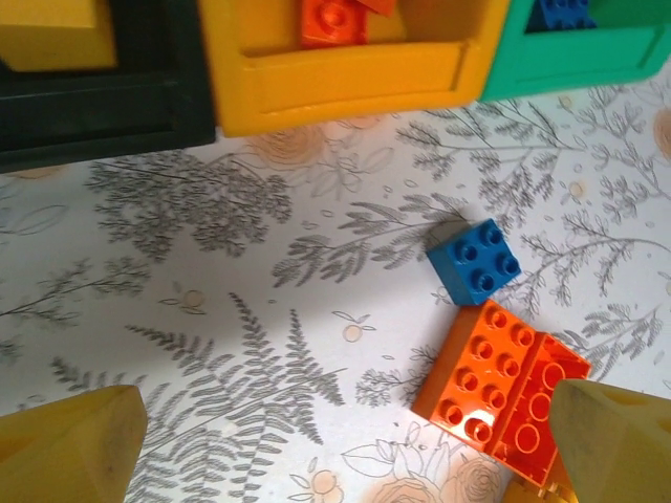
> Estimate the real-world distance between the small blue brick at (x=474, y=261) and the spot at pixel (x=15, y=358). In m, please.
~0.194 meters.
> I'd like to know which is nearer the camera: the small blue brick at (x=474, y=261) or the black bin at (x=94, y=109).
The black bin.
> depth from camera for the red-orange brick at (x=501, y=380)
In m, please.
~0.190 meters.
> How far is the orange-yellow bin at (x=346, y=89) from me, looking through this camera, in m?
~0.166 meters.
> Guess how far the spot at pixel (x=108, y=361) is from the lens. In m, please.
~0.164 meters.
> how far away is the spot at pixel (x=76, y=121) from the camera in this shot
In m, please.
~0.137 meters.
